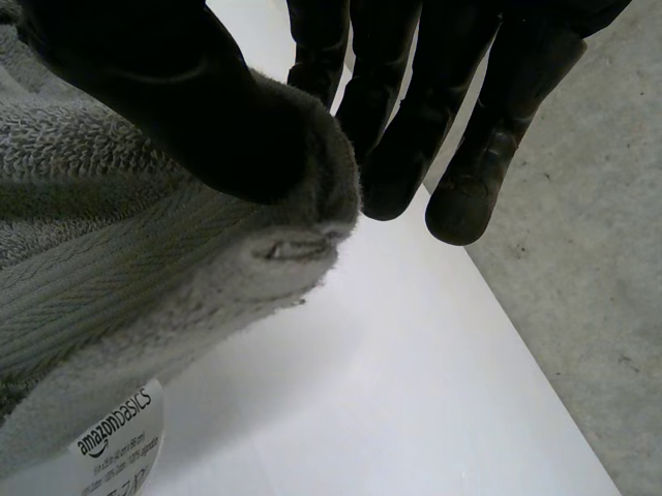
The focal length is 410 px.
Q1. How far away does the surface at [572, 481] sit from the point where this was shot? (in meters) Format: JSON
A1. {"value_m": 0.477}

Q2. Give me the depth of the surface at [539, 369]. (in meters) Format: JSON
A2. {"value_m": 0.624}

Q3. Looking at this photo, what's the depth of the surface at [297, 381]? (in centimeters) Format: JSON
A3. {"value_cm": 27.2}

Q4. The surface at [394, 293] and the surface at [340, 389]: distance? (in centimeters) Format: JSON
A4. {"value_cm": 16.0}

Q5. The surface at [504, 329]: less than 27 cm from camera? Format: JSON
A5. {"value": false}

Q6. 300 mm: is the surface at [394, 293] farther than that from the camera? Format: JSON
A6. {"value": true}

